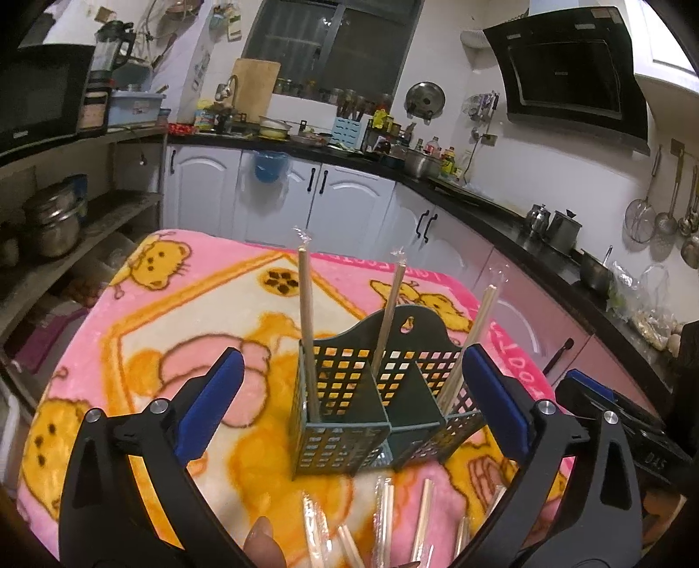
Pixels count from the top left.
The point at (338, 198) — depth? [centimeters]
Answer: 137.3 centimeters
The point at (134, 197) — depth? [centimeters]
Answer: 99.3 centimeters
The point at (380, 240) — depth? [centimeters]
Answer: 150.1 centimeters
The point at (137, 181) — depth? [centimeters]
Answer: 105.4 centimeters
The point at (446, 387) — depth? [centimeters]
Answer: 25.1 centimeters
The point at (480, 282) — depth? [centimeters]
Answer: 73.1 centimeters
